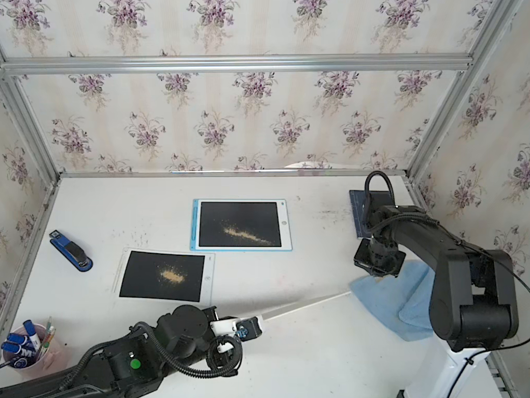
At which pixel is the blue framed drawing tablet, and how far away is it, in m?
(243, 224), 1.106 m
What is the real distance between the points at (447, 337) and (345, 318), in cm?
41.1
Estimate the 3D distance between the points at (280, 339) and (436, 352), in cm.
38.8
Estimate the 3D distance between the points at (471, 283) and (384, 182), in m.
0.391
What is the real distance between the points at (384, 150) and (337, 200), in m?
0.248
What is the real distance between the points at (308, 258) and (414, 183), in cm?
53.0
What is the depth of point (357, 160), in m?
1.267
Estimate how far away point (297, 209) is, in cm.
115.8
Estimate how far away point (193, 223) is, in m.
1.105
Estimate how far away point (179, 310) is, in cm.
57.8
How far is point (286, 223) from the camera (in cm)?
110.5
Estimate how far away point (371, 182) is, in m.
0.871
